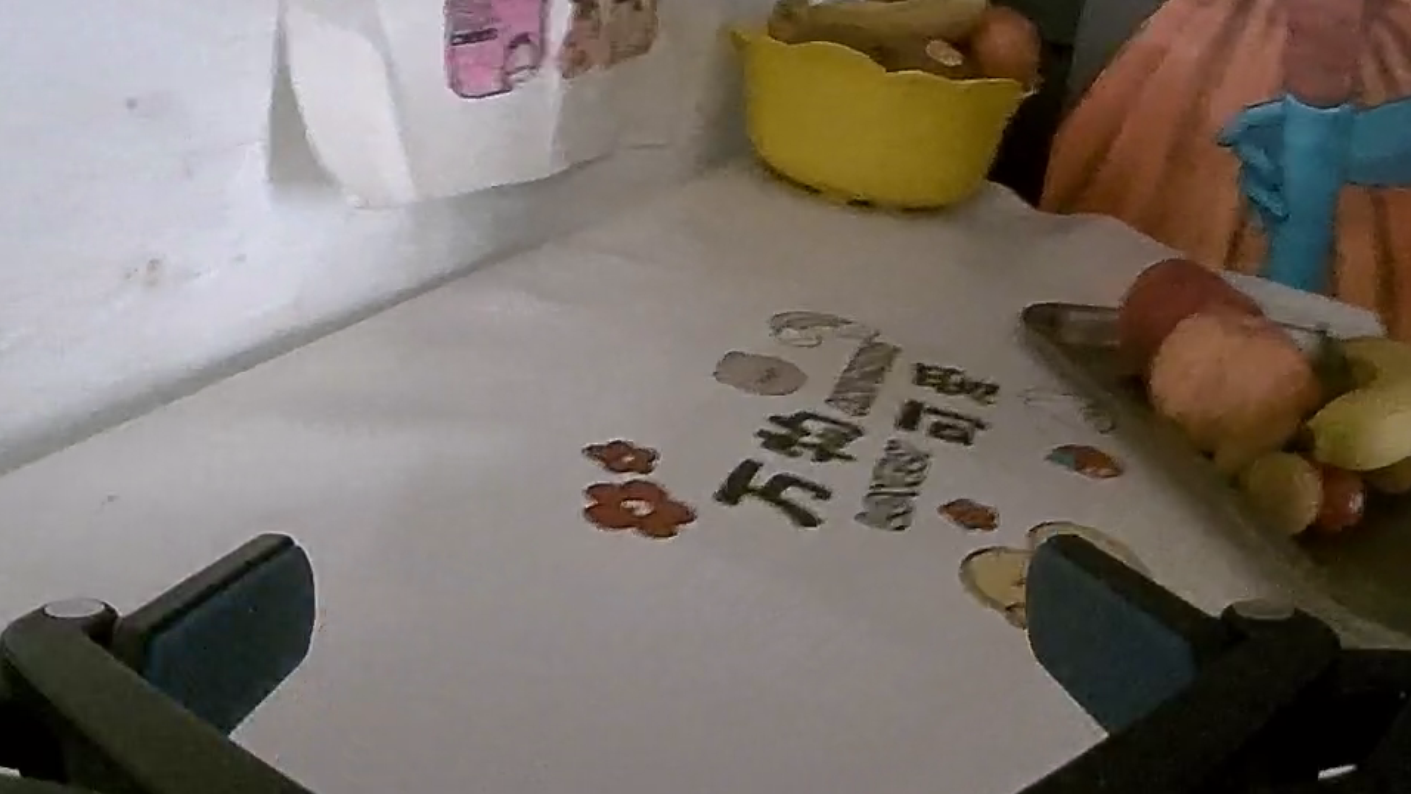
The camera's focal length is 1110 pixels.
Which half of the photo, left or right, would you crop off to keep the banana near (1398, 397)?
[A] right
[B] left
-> B
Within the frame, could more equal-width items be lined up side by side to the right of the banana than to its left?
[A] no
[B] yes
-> A
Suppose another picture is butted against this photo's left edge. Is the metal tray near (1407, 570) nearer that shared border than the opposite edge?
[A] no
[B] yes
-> A
